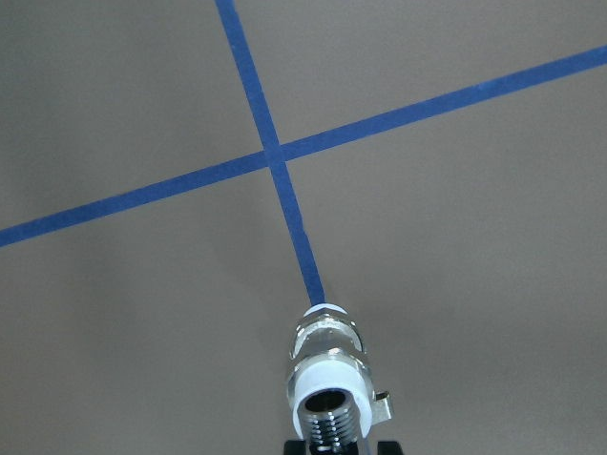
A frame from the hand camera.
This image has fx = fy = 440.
1. From this vantage point, how far off is the chrome pipe? If something is missing from the image, reply 'none'.
About 18.8 cm.
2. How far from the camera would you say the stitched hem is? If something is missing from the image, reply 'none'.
none
3. Find out if pixel <82, 29> is farther than 20 cm from the camera
Yes or no?
Yes.
4. Locate the small grey lever and estimate the distance from the camera (cm). If something is missing from the image, reply 'none'.
<383, 408>, 23.4 cm
